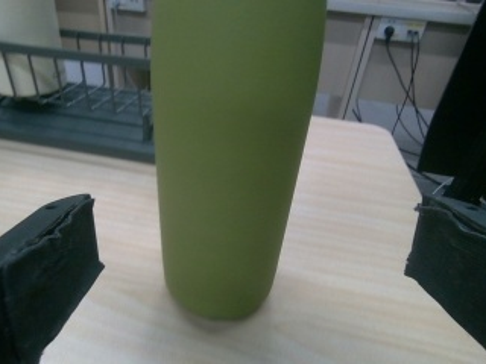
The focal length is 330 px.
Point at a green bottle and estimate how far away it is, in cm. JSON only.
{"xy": [231, 152], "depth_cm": 13.0}
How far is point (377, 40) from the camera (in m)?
1.37
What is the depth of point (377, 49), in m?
1.39
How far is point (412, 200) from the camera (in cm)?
31.4
